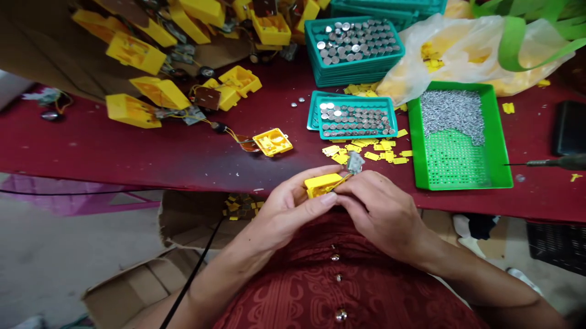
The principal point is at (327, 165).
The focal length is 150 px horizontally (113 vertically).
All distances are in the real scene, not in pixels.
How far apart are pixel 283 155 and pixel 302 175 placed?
0.097 m

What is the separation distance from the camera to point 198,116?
23.0cm

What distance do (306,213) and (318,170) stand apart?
0.230ft

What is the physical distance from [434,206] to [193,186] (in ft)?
1.328

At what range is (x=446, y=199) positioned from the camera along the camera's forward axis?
0.863 feet

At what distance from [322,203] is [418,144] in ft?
0.707

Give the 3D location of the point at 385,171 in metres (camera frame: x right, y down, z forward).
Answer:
(0.101, 0.014, 0.257)

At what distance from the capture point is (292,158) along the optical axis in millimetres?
246

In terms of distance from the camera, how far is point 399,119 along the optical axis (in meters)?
0.276

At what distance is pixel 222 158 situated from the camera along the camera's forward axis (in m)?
0.238

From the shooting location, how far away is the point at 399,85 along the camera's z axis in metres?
0.243

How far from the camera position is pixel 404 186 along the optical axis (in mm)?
259

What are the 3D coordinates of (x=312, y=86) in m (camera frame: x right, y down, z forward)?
(-0.026, -0.187, 0.263)

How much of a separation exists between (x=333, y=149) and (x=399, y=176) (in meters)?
0.132

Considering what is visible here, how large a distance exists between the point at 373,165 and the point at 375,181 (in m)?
0.117

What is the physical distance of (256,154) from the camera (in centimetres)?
24.2

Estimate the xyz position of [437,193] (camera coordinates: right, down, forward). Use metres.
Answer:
(0.195, 0.065, 0.260)

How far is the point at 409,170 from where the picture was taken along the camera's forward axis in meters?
0.262
